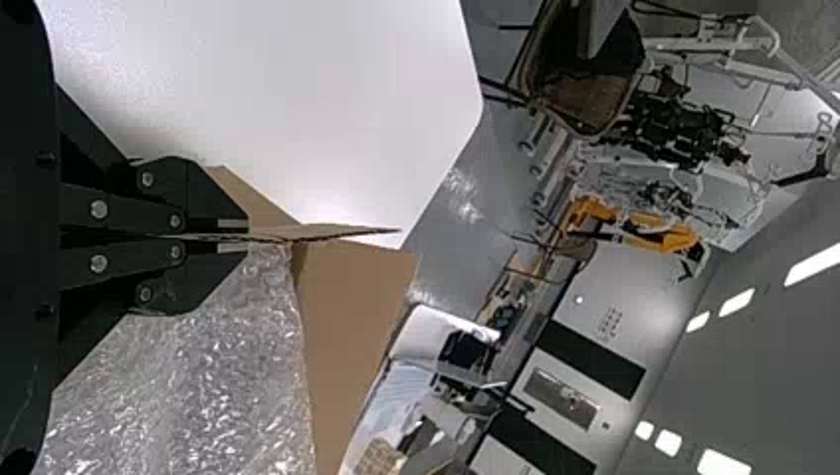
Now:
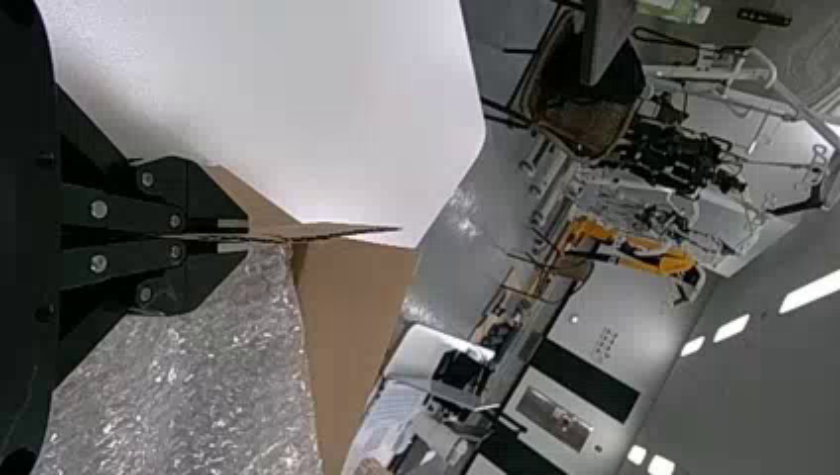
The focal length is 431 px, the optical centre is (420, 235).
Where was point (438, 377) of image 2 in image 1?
[444, 357]
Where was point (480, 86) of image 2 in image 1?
[477, 65]
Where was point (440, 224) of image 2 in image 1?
[441, 208]
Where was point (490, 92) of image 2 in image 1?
[487, 70]
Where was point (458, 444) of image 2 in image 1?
[466, 423]
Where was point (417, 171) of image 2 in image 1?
[413, 144]
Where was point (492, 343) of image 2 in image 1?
[497, 325]
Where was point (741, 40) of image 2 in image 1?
[743, 8]
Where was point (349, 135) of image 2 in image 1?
[342, 106]
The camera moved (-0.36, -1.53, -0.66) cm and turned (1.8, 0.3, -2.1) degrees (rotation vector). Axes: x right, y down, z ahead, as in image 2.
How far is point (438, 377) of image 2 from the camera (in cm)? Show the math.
Same point in image 1: (444, 357)
Lens distortion: small
With the camera's turn undone = (444, 357) rotated by (-1.8, -0.3, 2.1) degrees = (437, 372)
Parallax in y = 372 - 377 = -5 px, too small to triangulate
Depth: about 148.0 cm
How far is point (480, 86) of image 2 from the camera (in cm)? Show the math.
Same point in image 1: (477, 65)
Lens distortion: small
With the camera's turn undone = (477, 65) rotated by (-1.8, -0.3, 2.1) degrees = (480, 83)
Parallax in y = 83 - 86 = -3 px, too small to triangulate
Depth: about 227.4 cm
